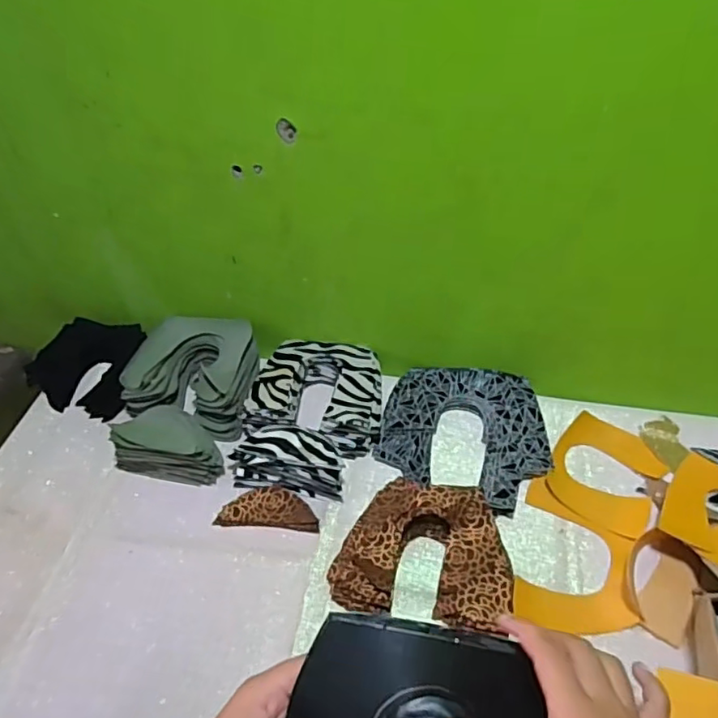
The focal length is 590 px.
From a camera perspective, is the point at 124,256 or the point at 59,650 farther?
the point at 124,256

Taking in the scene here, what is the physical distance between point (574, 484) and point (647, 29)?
1.475ft

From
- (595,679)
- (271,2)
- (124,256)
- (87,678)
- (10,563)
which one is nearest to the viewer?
(595,679)

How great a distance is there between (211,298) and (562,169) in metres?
0.454

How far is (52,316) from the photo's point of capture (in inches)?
34.62

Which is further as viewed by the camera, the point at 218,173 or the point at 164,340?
the point at 164,340

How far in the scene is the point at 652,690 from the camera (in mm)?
353

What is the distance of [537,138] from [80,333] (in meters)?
0.652

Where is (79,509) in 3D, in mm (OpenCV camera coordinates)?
(-326, 176, 691)

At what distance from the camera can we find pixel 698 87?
1.562 feet

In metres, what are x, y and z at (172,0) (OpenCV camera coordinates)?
(-0.161, -0.309, 0.510)

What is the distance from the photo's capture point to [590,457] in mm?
691

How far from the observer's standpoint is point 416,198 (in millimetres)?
611

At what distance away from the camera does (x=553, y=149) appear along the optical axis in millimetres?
539

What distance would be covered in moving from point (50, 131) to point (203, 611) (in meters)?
0.535

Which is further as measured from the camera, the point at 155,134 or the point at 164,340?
the point at 164,340

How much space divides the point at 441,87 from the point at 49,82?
393 mm

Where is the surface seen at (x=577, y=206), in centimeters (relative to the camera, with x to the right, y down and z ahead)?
(21.2, -14.8, 57.2)

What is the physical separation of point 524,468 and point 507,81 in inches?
15.62

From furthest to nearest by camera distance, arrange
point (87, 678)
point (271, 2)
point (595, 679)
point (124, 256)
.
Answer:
point (124, 256) > point (87, 678) > point (271, 2) > point (595, 679)

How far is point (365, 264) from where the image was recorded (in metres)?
0.694

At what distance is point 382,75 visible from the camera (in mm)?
527

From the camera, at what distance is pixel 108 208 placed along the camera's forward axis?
71.4cm
